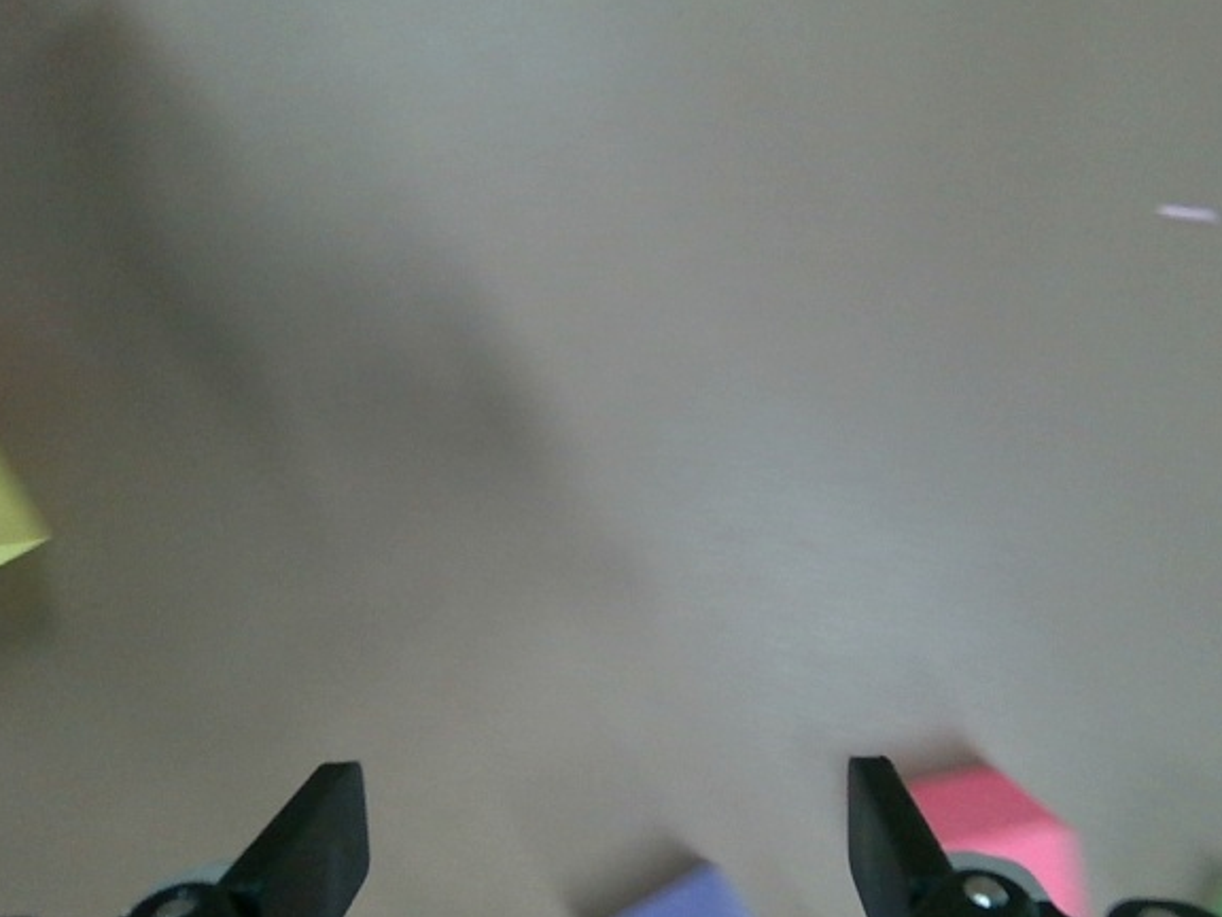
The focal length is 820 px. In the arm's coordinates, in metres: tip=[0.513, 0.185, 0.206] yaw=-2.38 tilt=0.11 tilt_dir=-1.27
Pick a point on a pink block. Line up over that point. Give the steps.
Pink block: at (976, 807)
Going straight down, the gripper lands at: (613, 592)
Error right in the image ≈ 0.157 m
Error up in the image ≈ -0.095 m
Image right, in the arm's axes = (cos(yaw), sin(yaw)) = (cos(-2.38), sin(-2.38)) = (-0.724, -0.690)
Image up, in the arm's axes = (-sin(yaw), cos(yaw)) = (0.690, -0.724)
Move = error right · image right + error up · image up = 0.157 · (-0.724, -0.690) + (-0.095) · (0.690, -0.724) = (-0.179, -0.040) m
Goal = tip + move = (0.513, 0.185) + (-0.179, -0.040) = (0.334, 0.145) m
Distance to move = √((-0.179)² + (-0.040)²) = 0.183 m
Lined up before moving (within 0.02 m)? 0.183 ≥ 0.02, so no
